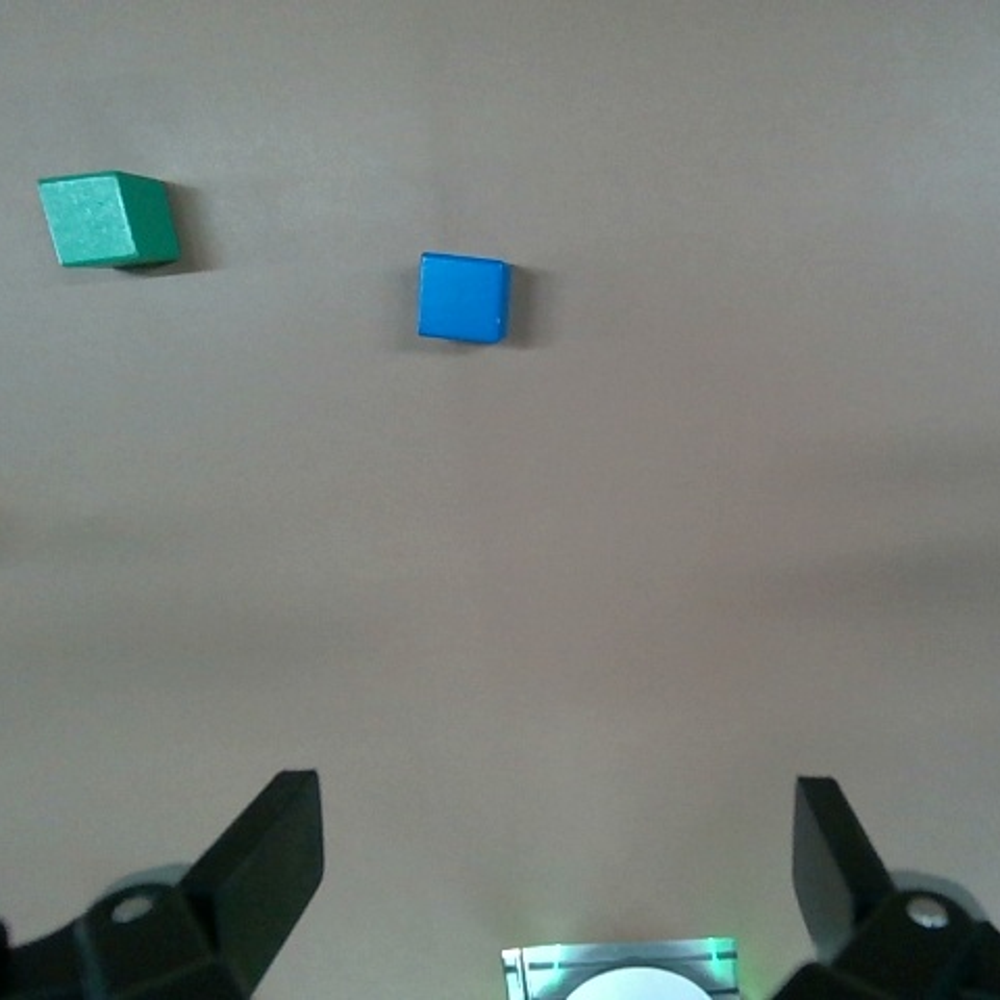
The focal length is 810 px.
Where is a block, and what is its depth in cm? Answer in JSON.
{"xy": [107, 217], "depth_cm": 46.3}
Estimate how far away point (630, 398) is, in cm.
54.7
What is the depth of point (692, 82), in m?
0.497
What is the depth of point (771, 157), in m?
0.508
